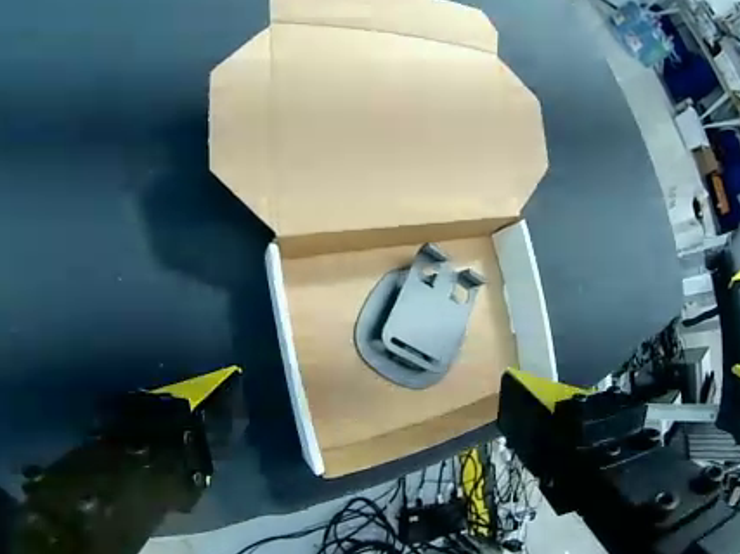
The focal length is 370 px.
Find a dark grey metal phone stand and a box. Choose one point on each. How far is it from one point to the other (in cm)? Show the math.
Dark grey metal phone stand: pixel (411, 326), depth ≈ 24.1 cm
Box: pixel (376, 132), depth ≈ 22.5 cm
Offset across the image ≈ 12.8 cm
Depth offset = 24.1 - 22.5 = 1.6 cm
Total distance = √(offset across the image² + depth offset²) = √(12.8² + 1.6²) = 12.9 cm
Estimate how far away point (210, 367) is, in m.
0.208
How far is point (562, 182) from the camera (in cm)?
37.0
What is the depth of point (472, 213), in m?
0.256
